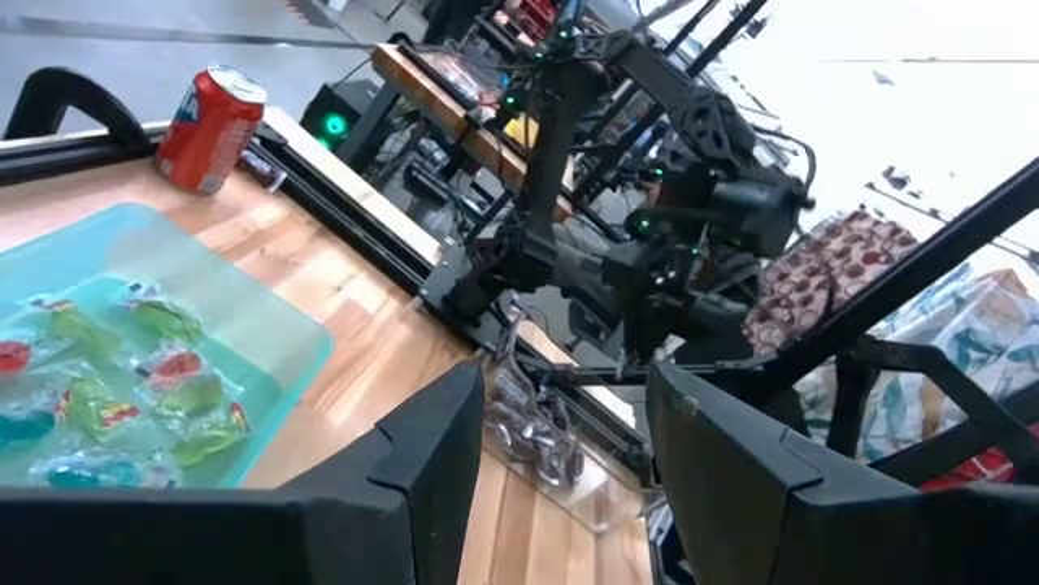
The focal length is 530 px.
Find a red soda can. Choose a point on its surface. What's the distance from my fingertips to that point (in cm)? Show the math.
Where the fingertips would meet: at (571, 389), depth ≈ 11.0 cm
Red soda can: at (218, 116), depth ≈ 49.7 cm
Forward = object depth - fingertip depth = 49.7 - 11.0 = 38.7 cm
Right of the fingertips ≈ -30.0 cm
Down from the fingertips ≈ -19.1 cm
Straight-line distance = √(forward² + right² + down²) = √(38.7² + (-30.0)² + (-19.1)²) = 52.6 cm
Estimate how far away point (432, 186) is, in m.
2.62
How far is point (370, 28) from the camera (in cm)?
487.9
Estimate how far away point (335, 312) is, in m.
0.57
